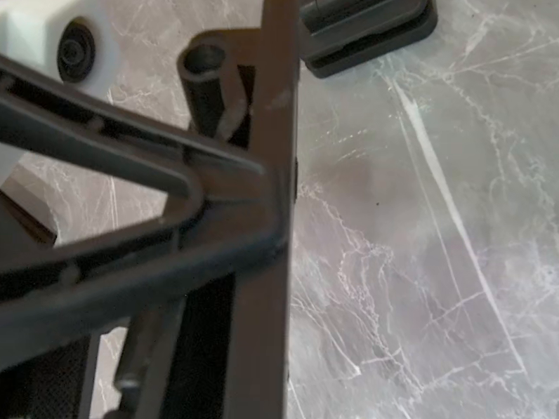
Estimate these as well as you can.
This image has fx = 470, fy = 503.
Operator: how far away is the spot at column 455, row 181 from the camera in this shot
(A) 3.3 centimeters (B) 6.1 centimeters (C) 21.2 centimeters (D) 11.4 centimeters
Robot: C
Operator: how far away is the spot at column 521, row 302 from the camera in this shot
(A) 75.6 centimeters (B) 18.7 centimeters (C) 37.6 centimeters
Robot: B
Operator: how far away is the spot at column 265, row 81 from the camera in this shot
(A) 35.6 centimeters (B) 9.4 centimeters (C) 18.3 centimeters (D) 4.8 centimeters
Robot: B
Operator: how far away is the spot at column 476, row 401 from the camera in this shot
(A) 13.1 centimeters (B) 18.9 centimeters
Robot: B
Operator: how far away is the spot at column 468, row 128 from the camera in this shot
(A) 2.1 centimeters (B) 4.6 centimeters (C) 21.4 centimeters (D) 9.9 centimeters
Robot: C
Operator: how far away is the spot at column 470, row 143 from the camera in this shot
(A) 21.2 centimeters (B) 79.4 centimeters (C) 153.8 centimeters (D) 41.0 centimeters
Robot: A
